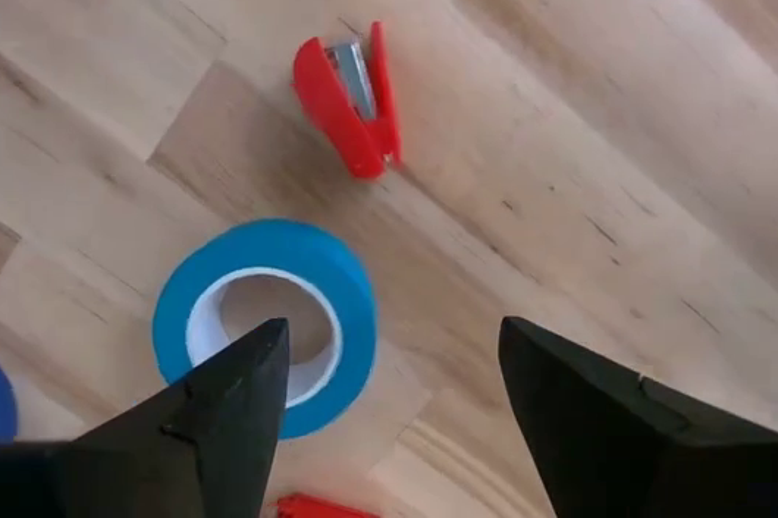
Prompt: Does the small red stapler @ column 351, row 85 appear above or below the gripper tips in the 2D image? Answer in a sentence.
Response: The small red stapler @ column 351, row 85 appears above the gripper tips in the 2D image.

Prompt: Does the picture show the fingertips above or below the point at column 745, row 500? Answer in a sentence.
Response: The fingertips appear above the point at column 745, row 500 in the picture.

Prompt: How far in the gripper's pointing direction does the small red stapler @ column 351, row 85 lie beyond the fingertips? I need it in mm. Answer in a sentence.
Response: Along where the gripper points, the separation between its tips and the small red stapler @ column 351, row 85 is 40 mm.

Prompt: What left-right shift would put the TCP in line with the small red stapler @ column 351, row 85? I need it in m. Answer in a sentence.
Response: The off-center distance of the small red stapler @ column 351, row 85 from the gripper centerline is 0.012 m to the left.

